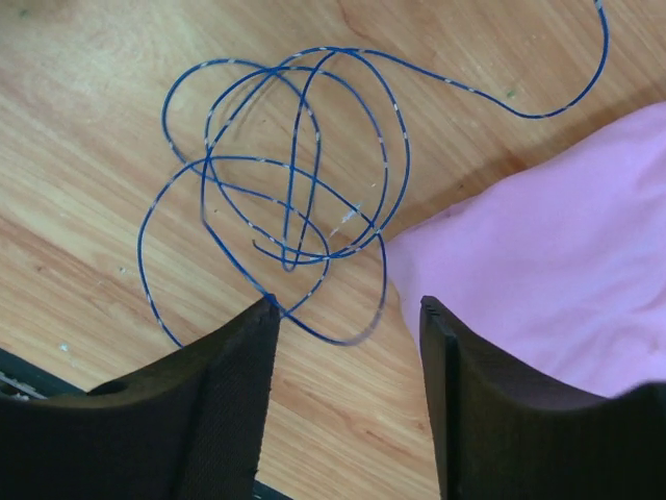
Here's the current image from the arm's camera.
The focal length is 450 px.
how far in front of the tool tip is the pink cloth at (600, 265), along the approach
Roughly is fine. 7 cm
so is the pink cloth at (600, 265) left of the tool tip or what No
